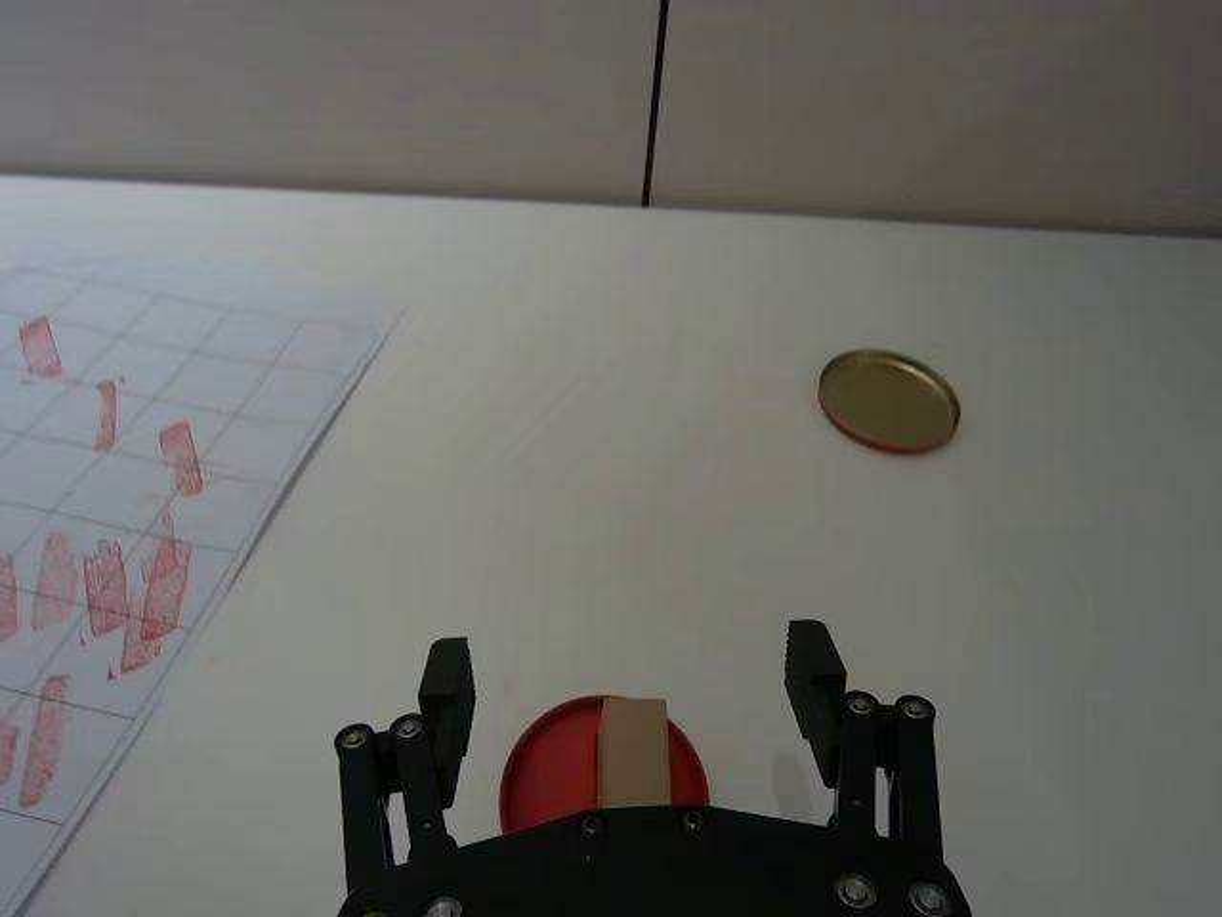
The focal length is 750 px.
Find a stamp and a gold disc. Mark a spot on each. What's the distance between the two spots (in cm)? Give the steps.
Stamp: pixel (634, 747), depth ≈ 23.3 cm
Gold disc: pixel (890, 400), depth ≈ 35.9 cm
Difference in the image plane ≈ 17.3 cm
Depth difference = 35.9 − 23.3 = 12.6 cm
Total distance = √(difference in the image plane² + depth difference²) = √(17.3² + 12.6²) = 21.4 cm
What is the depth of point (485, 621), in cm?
27.7
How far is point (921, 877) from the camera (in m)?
0.105
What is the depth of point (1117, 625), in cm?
29.0
